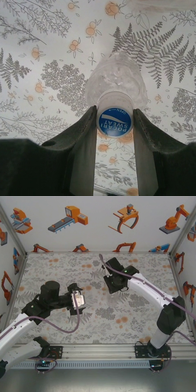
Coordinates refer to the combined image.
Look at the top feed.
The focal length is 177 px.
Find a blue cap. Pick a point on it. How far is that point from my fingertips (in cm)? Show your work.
Where the fingertips would meet: pixel (115, 110), depth ~ 14.9 cm
Blue cap: pixel (115, 122), depth ~ 10.6 cm
Ahead = object depth - fingertip depth = 10.6 - 14.9 = -4.3 cm
Right of the fingertips ~ 0.0 cm
Down from the fingertips ~ 0.2 cm
Straight-line distance = sqrt(ahead**2 + right**2 + down**2) = sqrt((-4.3)**2 + 0.0**2 + 0.2**2) = 4.3 cm
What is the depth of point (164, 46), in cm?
27.1
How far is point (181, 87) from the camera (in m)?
0.298
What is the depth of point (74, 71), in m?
0.287
